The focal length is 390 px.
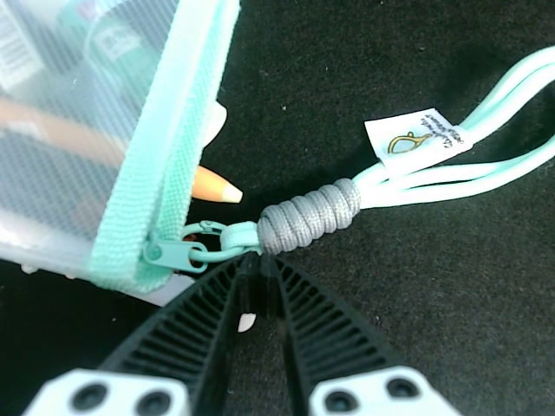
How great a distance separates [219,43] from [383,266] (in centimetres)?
11.4

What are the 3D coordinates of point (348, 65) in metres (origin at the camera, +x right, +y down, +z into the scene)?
(0.031, -0.061, 0.173)

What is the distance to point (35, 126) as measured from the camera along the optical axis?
15.8 cm

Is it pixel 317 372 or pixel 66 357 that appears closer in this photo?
pixel 317 372

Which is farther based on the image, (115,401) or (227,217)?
(227,217)

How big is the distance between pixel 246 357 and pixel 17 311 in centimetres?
9.5

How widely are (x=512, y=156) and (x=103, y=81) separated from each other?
0.178 metres

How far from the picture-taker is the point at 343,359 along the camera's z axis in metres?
0.088

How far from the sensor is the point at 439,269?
0.544 ft

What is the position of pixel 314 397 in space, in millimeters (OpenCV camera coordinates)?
(7, 38, 76)

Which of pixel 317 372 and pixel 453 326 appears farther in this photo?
pixel 453 326

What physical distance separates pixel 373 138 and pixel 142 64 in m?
0.102

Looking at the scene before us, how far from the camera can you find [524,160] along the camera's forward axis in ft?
0.541

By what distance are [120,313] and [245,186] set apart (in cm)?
7.3

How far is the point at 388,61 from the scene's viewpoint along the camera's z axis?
0.569 ft

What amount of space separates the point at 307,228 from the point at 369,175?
0.035 metres

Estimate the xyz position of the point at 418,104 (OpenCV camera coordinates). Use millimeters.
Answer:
(62, -43, 172)

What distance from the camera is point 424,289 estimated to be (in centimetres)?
16.2

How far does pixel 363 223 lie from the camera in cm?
16.8

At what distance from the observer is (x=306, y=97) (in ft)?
0.557

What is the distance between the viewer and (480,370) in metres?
0.155
